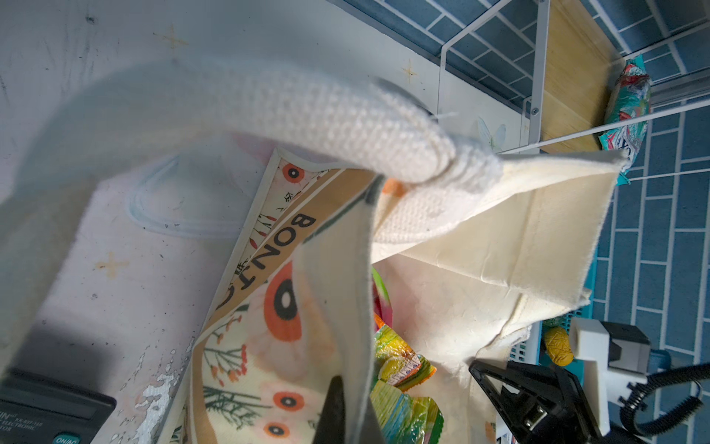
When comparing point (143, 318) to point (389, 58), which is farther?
point (389, 58)

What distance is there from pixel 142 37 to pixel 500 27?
1.596 ft

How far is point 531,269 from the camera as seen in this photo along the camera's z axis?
150 millimetres

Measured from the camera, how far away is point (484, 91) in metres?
0.53

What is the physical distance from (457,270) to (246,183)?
0.25 m

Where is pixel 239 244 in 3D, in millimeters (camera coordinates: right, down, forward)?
(-126, 4, 294)

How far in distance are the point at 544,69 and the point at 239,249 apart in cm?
42.1

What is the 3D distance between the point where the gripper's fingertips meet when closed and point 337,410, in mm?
27

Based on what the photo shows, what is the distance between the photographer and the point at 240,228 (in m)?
0.29

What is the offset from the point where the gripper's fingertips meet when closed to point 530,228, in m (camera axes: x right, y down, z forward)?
(0.108, -0.058, 0.051)

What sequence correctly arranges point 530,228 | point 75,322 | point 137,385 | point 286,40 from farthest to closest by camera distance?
point 286,40, point 137,385, point 75,322, point 530,228

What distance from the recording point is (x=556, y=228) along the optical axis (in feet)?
0.44

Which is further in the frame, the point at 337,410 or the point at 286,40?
the point at 286,40

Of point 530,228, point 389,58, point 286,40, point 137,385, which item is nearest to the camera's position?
point 530,228

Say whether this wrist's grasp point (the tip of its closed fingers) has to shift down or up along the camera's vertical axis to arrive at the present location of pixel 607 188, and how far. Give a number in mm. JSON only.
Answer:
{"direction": "up", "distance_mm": 75}

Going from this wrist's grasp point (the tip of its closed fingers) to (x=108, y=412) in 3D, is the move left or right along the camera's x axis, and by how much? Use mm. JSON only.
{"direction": "left", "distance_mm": 205}

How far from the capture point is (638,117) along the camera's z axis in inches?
14.17

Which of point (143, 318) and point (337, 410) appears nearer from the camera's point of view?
point (337, 410)

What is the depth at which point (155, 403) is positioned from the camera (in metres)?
0.27

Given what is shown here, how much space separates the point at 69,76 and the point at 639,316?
98.0cm

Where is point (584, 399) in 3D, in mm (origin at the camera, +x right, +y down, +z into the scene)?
(222, 136, 230)

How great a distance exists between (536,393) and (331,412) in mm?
285

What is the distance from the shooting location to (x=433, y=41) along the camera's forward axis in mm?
433

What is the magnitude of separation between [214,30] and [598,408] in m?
0.51

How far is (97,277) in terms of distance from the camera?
23.6cm

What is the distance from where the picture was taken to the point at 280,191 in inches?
12.21

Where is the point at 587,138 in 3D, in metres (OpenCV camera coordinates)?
(0.360, -0.145, 0.371)
